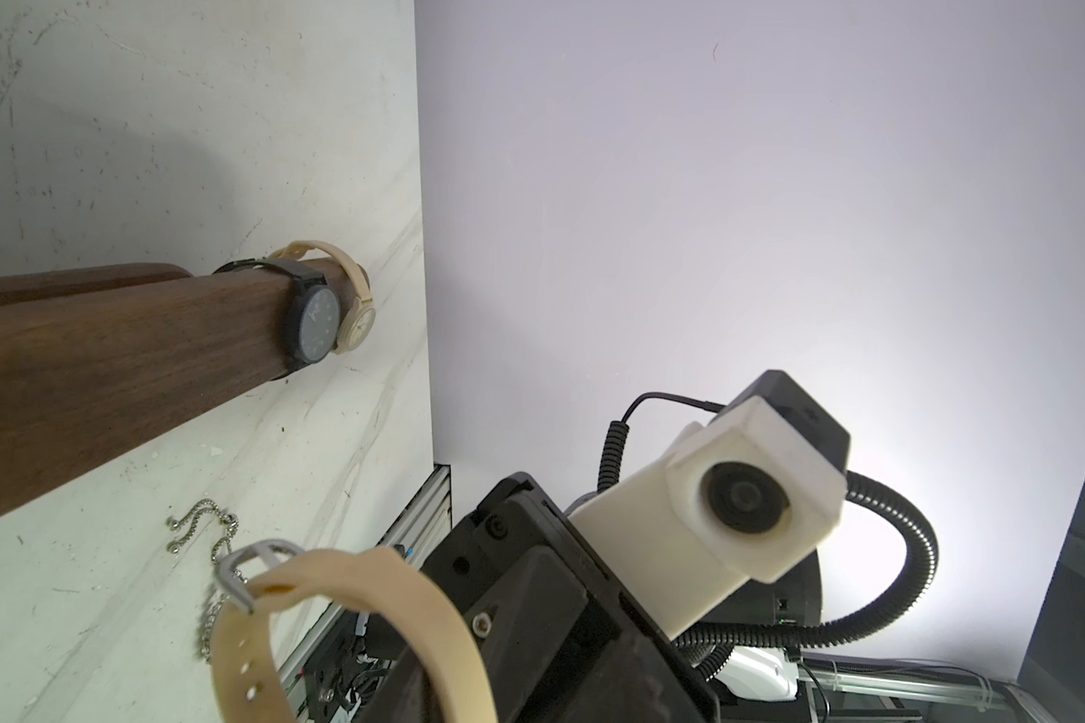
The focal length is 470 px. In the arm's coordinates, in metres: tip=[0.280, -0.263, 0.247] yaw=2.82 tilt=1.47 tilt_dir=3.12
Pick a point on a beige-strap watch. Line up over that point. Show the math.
Beige-strap watch: at (242, 702)
Where the gripper would land: (242, 641)
Gap right in the picture ≈ -0.003 m
Gap up in the picture ≈ -0.011 m
Picture right, in the arm's axes = (cos(yaw), sin(yaw)) = (cos(2.82), sin(2.82)) = (-0.949, 0.316)
Picture up, in the arm's axes = (-sin(yaw), cos(yaw)) = (-0.316, -0.949)
Move = gap right * picture right + gap up * picture up = -0.003 * (-0.949, 0.316) + (-0.011) * (-0.316, -0.949) = (0.006, 0.009) m
Goal = tip + move = (0.280, -0.263) + (0.006, 0.009) = (0.286, -0.254) m
Distance to move = sqrt(0.006^2 + 0.009^2) = 0.011 m
Lined up before moving (within 0.02 m)? 0.011 < 0.02, so yes
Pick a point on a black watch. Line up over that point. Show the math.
Black watch: at (310, 323)
Where the gripper would land: (242, 641)
Gap right in the picture ≈ 0.150 m
Gap up in the picture ≈ 0.060 m
Picture right, in the arm's axes = (cos(yaw), sin(yaw)) = (cos(2.82), sin(2.82)) = (-0.949, 0.316)
Picture up, in the arm's axes = (-sin(yaw), cos(yaw)) = (-0.316, -0.949)
Move = gap right * picture right + gap up * picture up = 0.150 * (-0.949, 0.316) + 0.060 * (-0.316, -0.949) = (-0.161, -0.010) m
Goal = tip + move = (0.280, -0.263) + (-0.161, -0.010) = (0.119, -0.273) m
Distance to move = sqrt((-0.161)^2 + (-0.010)^2) = 0.161 m
Lined up before moving (within 0.02 m)? 0.161 >= 0.02, so no
